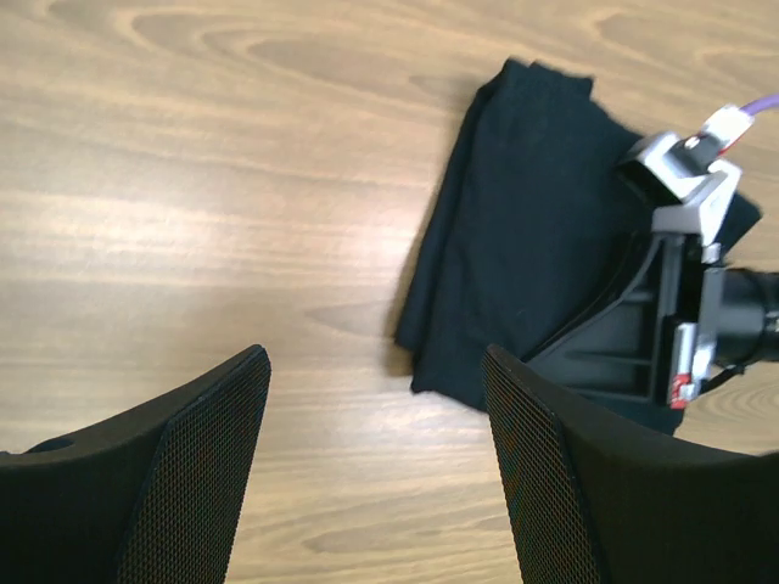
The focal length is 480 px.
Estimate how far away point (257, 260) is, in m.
0.266
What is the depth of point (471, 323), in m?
0.303
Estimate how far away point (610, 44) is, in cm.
34.9
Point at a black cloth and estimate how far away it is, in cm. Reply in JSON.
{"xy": [533, 209], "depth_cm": 31.3}
